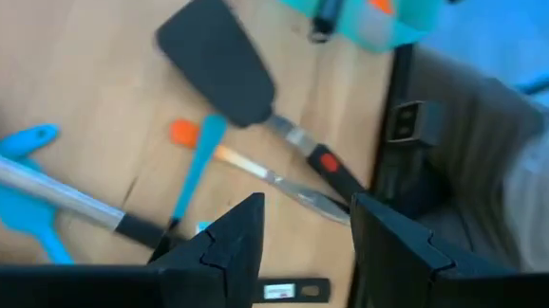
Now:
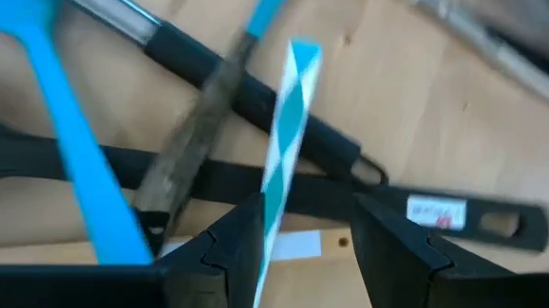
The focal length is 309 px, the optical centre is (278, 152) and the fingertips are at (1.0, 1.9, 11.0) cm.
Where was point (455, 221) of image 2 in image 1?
[289, 293]
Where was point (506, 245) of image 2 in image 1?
[311, 302]
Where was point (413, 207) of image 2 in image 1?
[268, 290]
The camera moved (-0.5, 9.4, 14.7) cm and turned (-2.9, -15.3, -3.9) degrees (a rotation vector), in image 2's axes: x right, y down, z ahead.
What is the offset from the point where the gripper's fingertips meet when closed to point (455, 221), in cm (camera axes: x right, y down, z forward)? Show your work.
Same point in image 1: (289, 293)
Lens distortion: small
With the camera's turn undone = (289, 293) rotated by (2.9, 15.3, 3.9) degrees = (364, 283)
Shift in x = 364 − 455 = -91 px
Pixels from centre = 364 − 278 = 86 px
Depth = (focal length × move right − pixels from centre × move ahead) ÷ shift = (309 × (-0.5) − 86 × 14.7) ÷ (-91) = (-154.5 − 1264.2) ÷ (-91) = -1418.7 ÷ (-91) = 15.6 cm
Right of the camera = (x − centre x) × depth ÷ focal length = (455 − 278) × 15.6 ÷ 309 = 8.9 cm
Down from the camera = (y − centre y) × depth ÷ focal length = (221 − 152) × 15.6 ÷ 309 = 3.5 cm
Offset = (right, down, depth) − fingertips = (8.9, 3.5, 15.6) − (1.0, 1.9, 11.0) = (7.9, 1.6, 4.6) cm
Between the fingers? no
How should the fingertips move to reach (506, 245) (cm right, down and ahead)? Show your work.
Same point in image 1: (311, 302)
Lens distortion: small
With the camera's turn undone = (311, 302) rotated by (2.9, 15.3, 3.9) degrees = (387, 296)
Shift in x = 387 − 506 = -119 px
Pixels from centre = 387 − 278 = 109 px
Depth = (focal length × move right − pixels from centre × move ahead) ÷ shift = (309 × (-0.5) − 109 × 14.7) ÷ (-119) = (-154.5 − 1602.3) ÷ (-119) = -1756.8 ÷ (-119) = 14.8 cm
Right of the camera ≈ 11.1 cm
Down from the camera ≈ 4.5 cm
Offset = (right, down, depth) − fingertips = (11.1, 4.5, 14.8) − (1.0, 1.9, 11.0) = (10.1, 2.6, 3.8) cm
Between the fingers? no
